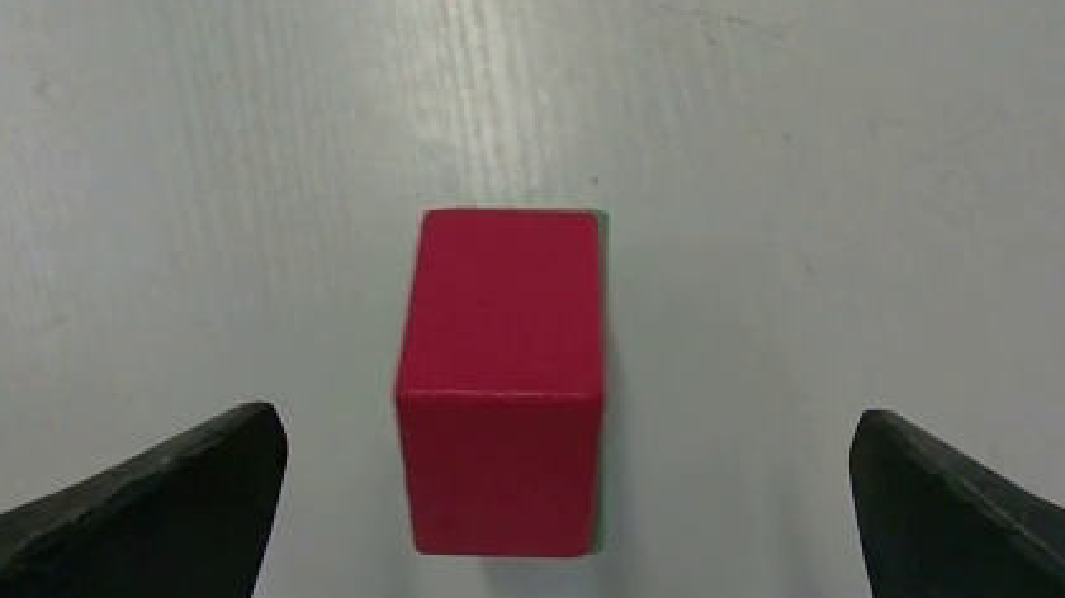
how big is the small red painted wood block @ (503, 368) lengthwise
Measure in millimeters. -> Around 55 mm.
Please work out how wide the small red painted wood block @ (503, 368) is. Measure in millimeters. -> Around 29 mm.
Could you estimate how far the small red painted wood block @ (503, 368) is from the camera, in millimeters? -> Around 142 mm.
